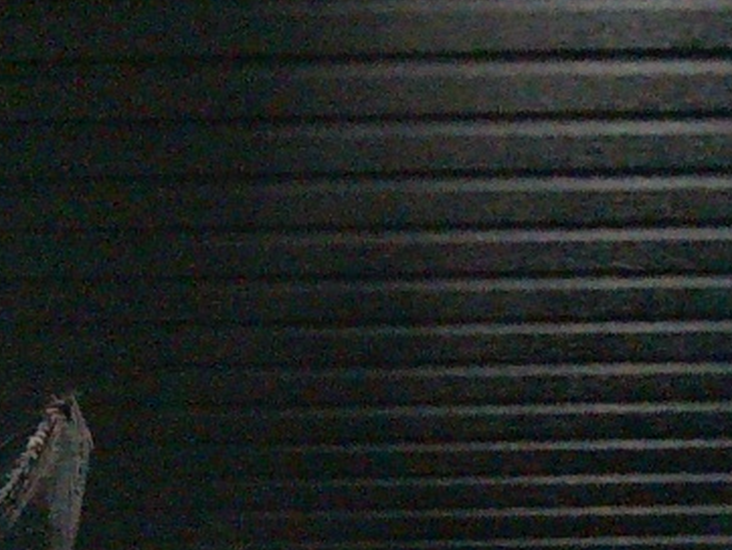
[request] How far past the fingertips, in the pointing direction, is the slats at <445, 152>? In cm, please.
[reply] Roughly 20.6 cm.
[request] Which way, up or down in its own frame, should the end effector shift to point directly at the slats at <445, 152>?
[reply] Shift down.
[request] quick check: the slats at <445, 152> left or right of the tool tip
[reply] Looks like right.
